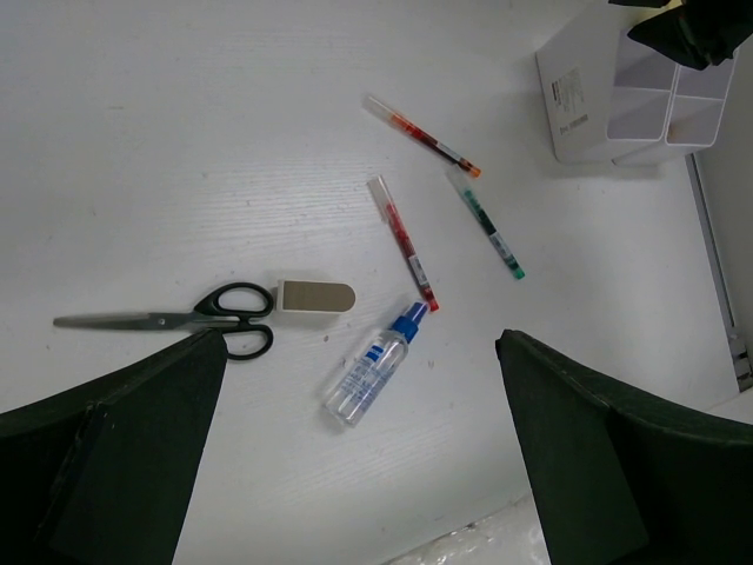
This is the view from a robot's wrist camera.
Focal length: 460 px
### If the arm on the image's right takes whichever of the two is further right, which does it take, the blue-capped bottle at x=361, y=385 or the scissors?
The blue-capped bottle

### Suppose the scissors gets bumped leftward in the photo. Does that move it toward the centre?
No

